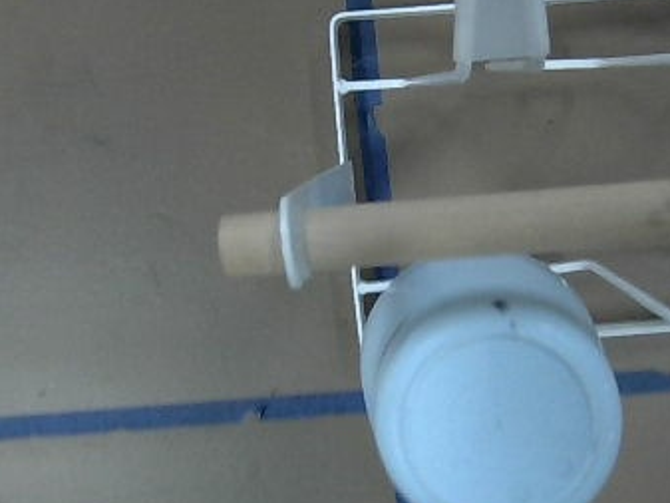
I need to know which is nearer the camera, the spot at pixel (x=412, y=231) or the spot at pixel (x=289, y=336).

the spot at pixel (x=412, y=231)

is the camera less than 500 mm away from the spot at pixel (x=177, y=114)
(yes/no)

yes

What is the distance between the camera and the spot at pixel (x=350, y=173)?

approx. 355 mm

Between the spot at pixel (x=352, y=452) and the spot at pixel (x=577, y=380), which is further from where the shot was taken?

the spot at pixel (x=352, y=452)

Distance of the spot at pixel (x=356, y=350) from the lens?

approx. 373 mm

How far is the spot at pixel (x=352, y=452) located from the spot at pixel (x=289, y=336)?

approx. 54 mm

